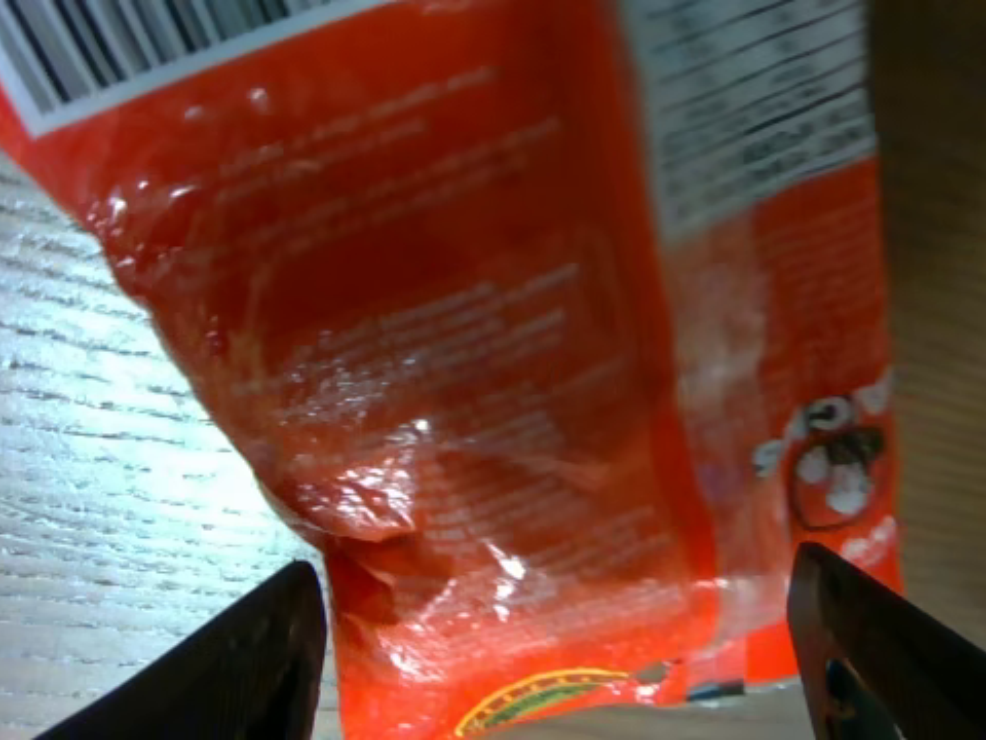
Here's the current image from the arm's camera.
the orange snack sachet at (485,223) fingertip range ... 0.055 meters.
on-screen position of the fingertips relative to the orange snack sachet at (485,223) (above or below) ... Below.
